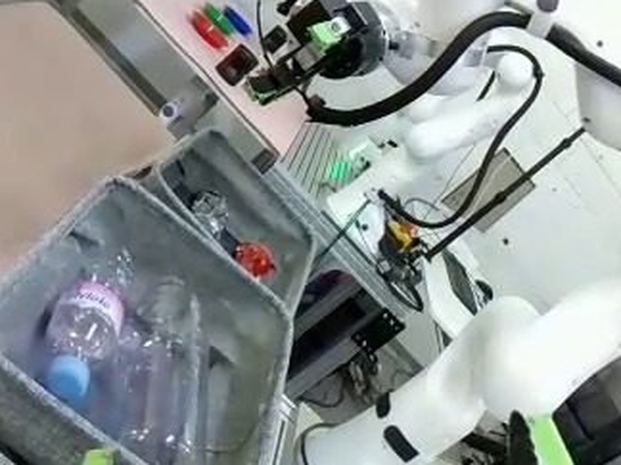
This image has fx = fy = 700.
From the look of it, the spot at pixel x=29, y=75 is 31.2 in from the camera.
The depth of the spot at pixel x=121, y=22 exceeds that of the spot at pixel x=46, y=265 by 105.3 in.
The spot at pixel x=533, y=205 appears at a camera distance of 135.7 in.
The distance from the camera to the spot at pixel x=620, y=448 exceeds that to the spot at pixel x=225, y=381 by 78.3 in.
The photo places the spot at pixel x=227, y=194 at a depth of 38.0 in.
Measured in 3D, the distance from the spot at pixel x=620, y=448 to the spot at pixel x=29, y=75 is 106.6 in.
